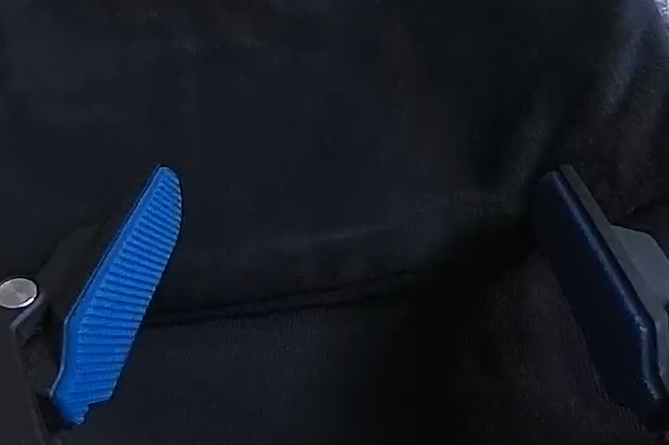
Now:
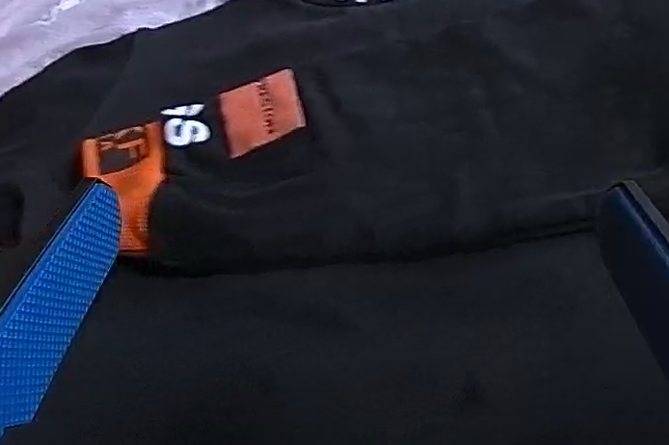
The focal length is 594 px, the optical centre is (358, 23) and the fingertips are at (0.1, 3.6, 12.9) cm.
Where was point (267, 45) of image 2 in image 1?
out of view
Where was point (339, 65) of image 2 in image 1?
[23, 17]
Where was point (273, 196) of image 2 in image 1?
out of view
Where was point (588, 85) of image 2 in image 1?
[365, 25]
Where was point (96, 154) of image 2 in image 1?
out of view
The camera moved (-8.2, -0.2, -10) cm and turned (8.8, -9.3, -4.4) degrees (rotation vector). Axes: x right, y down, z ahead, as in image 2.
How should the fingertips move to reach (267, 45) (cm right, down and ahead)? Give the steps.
Same point in image 1: out of view, so can't triangulate
Depth ≈ 34.9 cm
Right of the camera = (x − centre x) × depth / focal length = (267 − 358) × 34.9 / 594 = -5.3 cm
Down from the camera = (y − centre y) × depth / focal length = (45 − 23) × 34.9 / 594 = 1.3 cm
From the fingertips = (right, down, depth) − fingertips = (-5.3, 1.3, 34.9) − (0.1, 3.6, 12.9) = (-5.4, -2.3, 22.0) cm
Is that point where the fingertips would close? no
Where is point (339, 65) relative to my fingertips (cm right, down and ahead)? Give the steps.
Same point in image 1: (23, 17)
Lens distortion: too large to triangulate
Depth ≈ 31.5 cm
Right of the camera = (x − centre x) × depth / focal length = (339 − 358) × 31.5 / 594 = -1.0 cm
Down from the camera = (y − centre y) × depth / focal length = (65 − 23) × 31.5 / 594 = 2.2 cm
From the fingertips = (right, down, depth) − fingertips = (-1.0, 2.2, 31.5) − (0.1, 3.6, 12.9) = (-1.1, -1.4, 18.6) cm
Is that point where the fingertips would close? no
